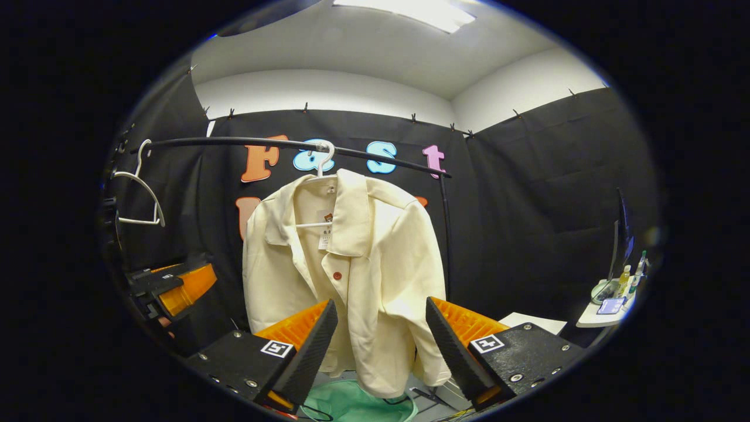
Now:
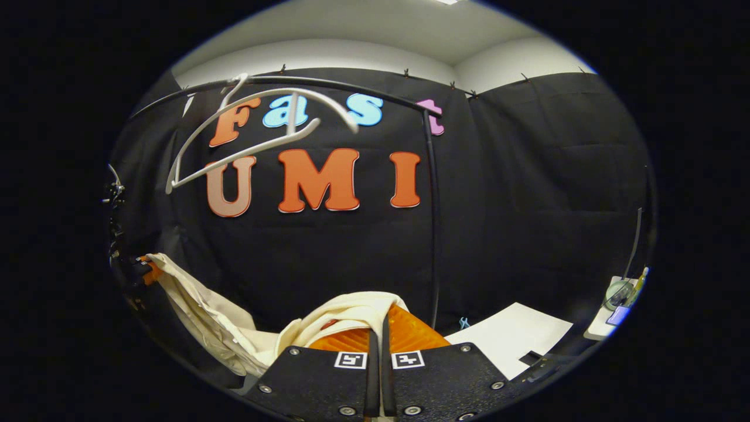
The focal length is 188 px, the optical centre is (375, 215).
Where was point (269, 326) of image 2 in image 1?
hidden
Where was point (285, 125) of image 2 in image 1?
[314, 170]
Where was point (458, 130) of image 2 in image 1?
[458, 172]
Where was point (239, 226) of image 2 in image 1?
hidden
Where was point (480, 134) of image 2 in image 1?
[476, 173]
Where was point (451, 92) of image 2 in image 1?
[451, 134]
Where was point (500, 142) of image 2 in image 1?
[493, 179]
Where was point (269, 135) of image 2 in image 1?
[299, 177]
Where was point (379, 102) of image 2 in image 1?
[393, 149]
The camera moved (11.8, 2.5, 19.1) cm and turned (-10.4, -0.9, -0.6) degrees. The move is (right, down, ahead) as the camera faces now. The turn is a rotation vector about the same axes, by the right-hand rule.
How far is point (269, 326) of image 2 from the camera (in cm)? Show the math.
Match in image 1: hidden, so can't triangulate
Depth by eye ≈ 78.4 cm
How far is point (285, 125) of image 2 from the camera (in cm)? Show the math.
Match in image 1: (314, 170)
Lens distortion: too large to triangulate
Depth by eye ≈ 75.3 cm
